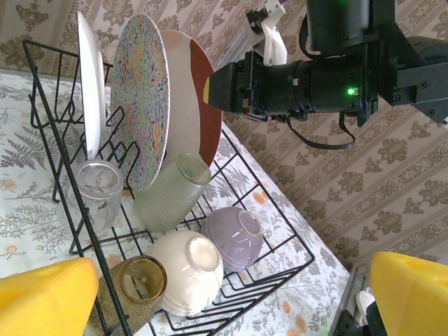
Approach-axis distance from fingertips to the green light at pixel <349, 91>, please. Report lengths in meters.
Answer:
about 0.19m
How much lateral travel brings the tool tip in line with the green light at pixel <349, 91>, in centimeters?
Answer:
right 11cm
